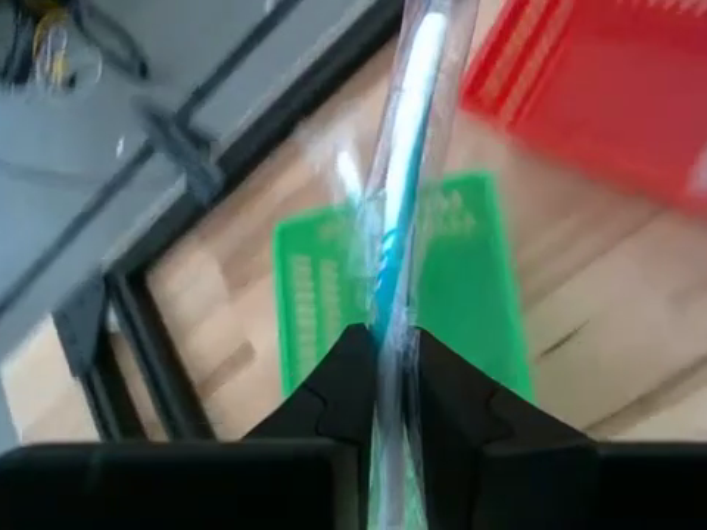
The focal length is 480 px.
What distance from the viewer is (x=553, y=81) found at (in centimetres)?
25.6

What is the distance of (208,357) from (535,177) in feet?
0.765

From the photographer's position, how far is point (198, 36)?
1.589 meters

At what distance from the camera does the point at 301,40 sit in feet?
4.602

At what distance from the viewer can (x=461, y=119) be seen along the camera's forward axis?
27.5 centimetres

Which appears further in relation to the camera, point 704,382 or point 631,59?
point 631,59

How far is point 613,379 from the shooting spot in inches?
8.81

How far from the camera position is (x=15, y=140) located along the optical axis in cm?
194.6

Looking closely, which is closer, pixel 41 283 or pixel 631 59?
pixel 631 59

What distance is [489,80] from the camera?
0.739ft

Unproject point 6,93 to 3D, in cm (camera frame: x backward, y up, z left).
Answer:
(-202.7, 74.6, 150.9)

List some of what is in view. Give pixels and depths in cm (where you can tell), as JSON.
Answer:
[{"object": "wrapped toothbrush", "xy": [402, 162]}, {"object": "green basket", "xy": [460, 280], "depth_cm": 25.3}]

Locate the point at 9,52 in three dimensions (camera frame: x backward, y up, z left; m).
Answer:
(-1.948, 0.888, 1.437)

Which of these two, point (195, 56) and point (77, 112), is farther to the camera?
point (77, 112)

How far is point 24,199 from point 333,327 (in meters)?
2.070

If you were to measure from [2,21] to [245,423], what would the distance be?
251.8cm

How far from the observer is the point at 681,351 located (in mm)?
215

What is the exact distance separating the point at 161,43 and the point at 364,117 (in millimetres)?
1669
